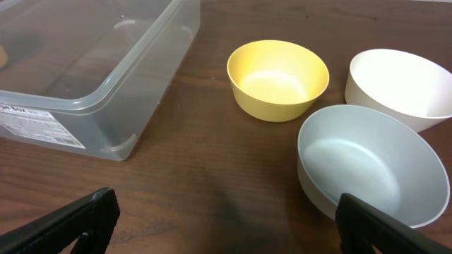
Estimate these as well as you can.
in the frame, does the container at pixel [93, 52] sit left or right of the yellow bowl at pixel [278, 73]?
Left.
Looking at the picture, would you say the yellow bowl at pixel [278, 73] is left or right of the white sticker at pixel [32, 123]?
Right.
Does moving the gripper forward 5 cm result in the fingertips passing the white sticker at pixel [32, 123]? Yes or no?
No.
